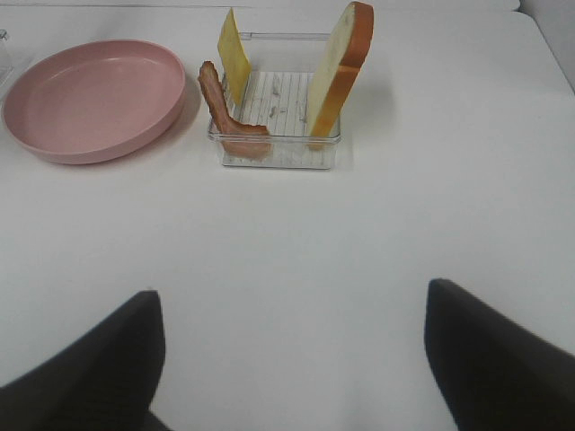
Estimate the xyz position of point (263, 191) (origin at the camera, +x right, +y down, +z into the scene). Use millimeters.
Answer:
(-24, -8, 450)

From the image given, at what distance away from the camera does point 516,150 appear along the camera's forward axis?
1.566 feet

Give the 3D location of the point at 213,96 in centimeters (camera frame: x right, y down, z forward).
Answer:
(-7.3, -10.1, 44.3)

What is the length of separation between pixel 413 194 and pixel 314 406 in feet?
0.72

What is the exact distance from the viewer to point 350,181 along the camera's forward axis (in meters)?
0.46

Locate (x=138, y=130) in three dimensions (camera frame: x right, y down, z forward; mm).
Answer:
(-167, -77, 504)

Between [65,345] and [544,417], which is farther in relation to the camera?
[65,345]

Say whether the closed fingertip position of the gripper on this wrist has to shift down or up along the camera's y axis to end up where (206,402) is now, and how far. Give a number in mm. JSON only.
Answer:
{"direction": "down", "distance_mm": 115}

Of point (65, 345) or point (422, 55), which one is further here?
point (422, 55)

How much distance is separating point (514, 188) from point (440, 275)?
133 millimetres

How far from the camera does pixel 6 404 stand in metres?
0.07

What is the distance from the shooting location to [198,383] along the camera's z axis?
1.100ft

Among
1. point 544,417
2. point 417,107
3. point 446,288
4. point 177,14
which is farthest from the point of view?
point 177,14

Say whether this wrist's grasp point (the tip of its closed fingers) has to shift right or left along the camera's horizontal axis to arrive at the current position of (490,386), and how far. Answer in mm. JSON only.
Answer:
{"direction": "right", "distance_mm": 39}

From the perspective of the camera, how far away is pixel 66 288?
0.39m

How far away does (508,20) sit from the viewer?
63.6 cm

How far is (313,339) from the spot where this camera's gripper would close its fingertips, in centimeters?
24.7

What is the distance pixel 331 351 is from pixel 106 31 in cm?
54.9

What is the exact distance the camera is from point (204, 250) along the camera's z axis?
1.341ft

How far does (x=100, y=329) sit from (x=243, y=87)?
0.48 metres

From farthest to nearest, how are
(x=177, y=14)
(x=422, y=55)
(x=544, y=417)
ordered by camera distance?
(x=177, y=14) > (x=422, y=55) > (x=544, y=417)

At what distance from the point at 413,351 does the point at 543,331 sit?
0.10m

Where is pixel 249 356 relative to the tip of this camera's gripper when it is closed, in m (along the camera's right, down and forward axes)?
(-0.030, 0.089, 0.227)

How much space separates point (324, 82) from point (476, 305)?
1.234ft

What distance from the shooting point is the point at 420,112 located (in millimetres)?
520

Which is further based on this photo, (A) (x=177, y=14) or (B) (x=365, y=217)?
(A) (x=177, y=14)

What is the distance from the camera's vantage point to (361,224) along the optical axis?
422mm
